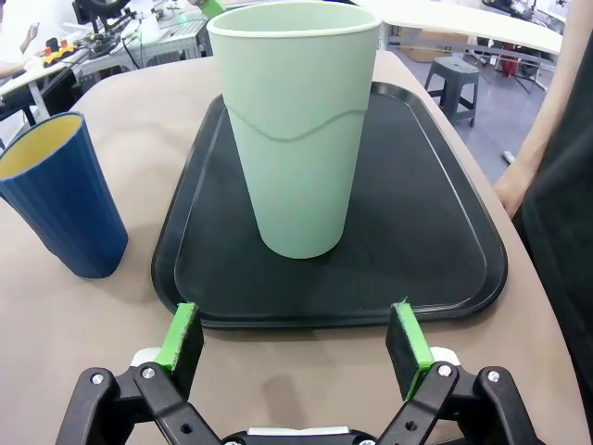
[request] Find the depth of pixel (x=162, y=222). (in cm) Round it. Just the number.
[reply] 28
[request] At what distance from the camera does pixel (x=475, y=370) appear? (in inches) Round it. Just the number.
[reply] 7
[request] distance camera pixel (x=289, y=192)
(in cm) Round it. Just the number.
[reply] 19
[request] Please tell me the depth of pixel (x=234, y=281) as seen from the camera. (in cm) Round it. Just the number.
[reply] 23
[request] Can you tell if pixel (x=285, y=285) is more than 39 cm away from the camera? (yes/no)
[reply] No
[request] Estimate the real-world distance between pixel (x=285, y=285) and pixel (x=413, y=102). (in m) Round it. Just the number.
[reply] 0.31
